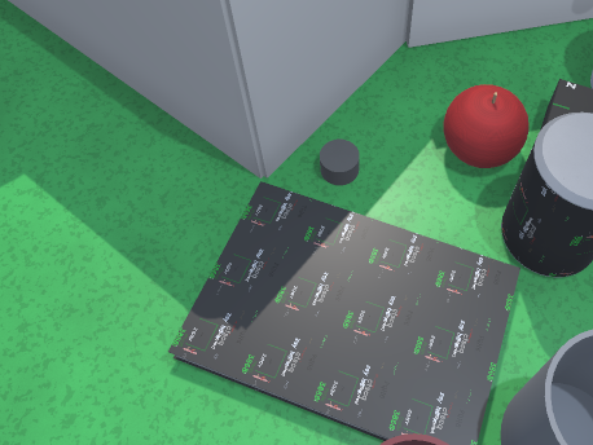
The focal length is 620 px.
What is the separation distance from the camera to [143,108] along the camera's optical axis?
54.6 cm

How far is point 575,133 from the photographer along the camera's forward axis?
37.2 centimetres

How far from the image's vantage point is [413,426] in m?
0.394

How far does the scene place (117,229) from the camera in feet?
1.616

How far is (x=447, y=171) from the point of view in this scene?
19.45 inches

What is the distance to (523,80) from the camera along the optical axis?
532mm

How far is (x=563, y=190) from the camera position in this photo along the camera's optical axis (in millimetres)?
356

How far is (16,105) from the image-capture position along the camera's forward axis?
556 mm

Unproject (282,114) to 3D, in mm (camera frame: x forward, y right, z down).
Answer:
(462, -9, -81)

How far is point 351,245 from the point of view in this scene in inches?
17.88
